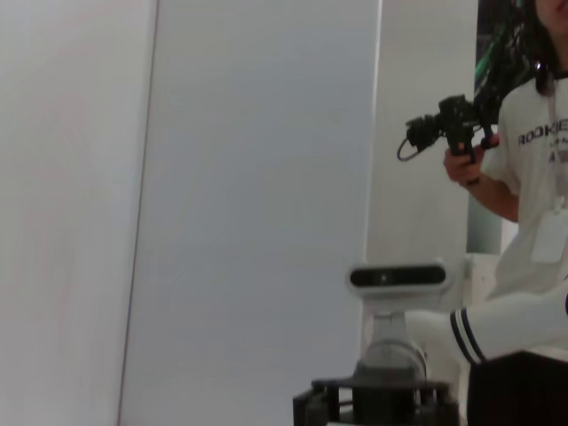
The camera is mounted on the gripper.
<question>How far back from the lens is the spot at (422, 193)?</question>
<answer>182.3 cm</answer>
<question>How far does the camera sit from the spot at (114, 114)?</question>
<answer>81.9 cm</answer>
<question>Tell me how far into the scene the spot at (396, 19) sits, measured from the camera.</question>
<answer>189.2 cm</answer>
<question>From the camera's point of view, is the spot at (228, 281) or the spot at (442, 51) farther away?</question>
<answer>the spot at (442, 51)</answer>
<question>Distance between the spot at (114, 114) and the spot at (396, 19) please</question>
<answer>136.5 cm</answer>
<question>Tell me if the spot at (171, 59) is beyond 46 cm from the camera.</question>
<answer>yes</answer>
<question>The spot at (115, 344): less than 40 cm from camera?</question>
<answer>no</answer>
